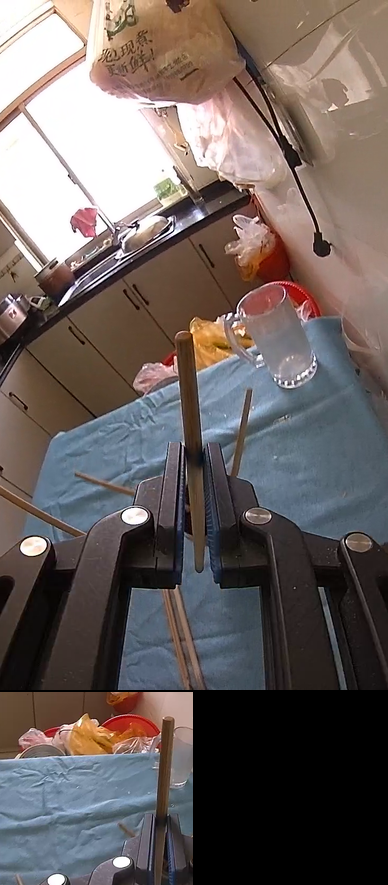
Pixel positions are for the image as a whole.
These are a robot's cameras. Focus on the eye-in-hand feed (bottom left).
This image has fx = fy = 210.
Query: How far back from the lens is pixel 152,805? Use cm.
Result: That's 50.1 cm.
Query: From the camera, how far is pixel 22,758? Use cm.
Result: I'd estimate 88.7 cm.
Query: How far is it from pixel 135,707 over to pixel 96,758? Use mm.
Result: Somewhere around 885 mm.
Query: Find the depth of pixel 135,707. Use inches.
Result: Roughly 52.3 in from the viewpoint.
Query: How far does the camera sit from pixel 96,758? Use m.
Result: Its depth is about 0.606 m.
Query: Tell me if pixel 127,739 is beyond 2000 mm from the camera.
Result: no
